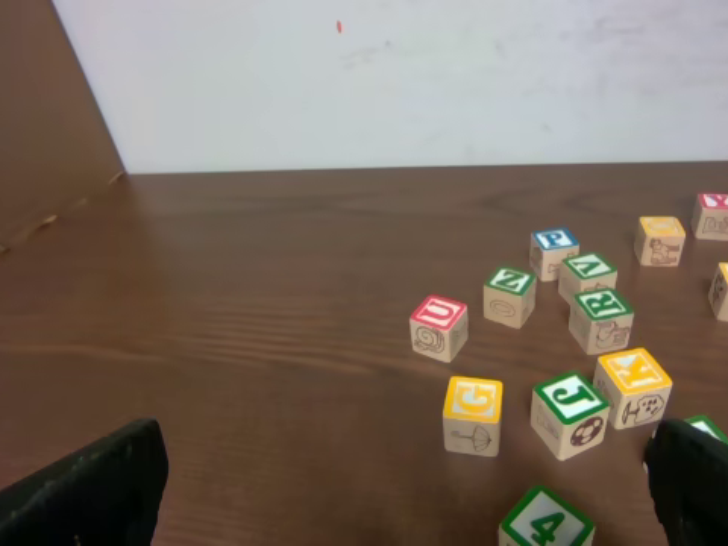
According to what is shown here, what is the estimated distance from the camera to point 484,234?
45.9 cm

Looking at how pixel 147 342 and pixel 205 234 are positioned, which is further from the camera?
pixel 205 234

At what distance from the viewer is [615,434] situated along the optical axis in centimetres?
26.4

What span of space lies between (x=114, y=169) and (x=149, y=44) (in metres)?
0.18

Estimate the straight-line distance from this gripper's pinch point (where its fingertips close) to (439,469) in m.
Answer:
0.19

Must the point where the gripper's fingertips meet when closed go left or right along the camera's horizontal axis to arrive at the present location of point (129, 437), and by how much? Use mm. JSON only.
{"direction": "left", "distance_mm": 48}

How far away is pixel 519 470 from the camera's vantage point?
0.839ft

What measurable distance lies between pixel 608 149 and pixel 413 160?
229mm

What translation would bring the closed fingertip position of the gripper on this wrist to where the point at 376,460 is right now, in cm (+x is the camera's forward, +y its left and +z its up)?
(18.1, -0.1, -7.1)

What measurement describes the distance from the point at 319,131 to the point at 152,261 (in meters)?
0.25

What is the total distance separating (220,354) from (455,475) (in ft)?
0.64

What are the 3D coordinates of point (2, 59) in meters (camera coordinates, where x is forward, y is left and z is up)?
(0.550, 0.382, 0.226)

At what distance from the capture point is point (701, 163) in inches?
20.46

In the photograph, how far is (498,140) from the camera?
0.57m

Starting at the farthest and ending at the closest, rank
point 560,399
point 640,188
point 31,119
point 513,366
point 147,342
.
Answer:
point 31,119 > point 640,188 > point 147,342 > point 513,366 > point 560,399

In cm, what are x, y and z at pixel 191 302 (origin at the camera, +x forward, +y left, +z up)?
(43.3, 14.6, -2.5)

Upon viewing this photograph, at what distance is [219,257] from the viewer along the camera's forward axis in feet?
1.61

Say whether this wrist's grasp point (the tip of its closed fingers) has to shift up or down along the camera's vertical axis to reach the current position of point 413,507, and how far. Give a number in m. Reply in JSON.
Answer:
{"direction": "down", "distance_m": 0.086}

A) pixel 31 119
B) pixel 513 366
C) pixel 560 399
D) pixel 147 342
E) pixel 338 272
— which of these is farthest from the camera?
pixel 31 119

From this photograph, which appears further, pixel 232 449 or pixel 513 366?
pixel 513 366

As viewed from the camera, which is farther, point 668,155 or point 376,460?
point 668,155

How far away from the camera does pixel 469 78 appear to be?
53.9 cm

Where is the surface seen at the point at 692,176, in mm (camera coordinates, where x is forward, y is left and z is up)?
(496, -350, 103)

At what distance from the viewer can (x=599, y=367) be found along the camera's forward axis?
27.1 centimetres

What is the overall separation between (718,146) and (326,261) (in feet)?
1.48

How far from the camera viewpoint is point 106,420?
0.33 meters

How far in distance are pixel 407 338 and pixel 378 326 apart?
2.7 cm
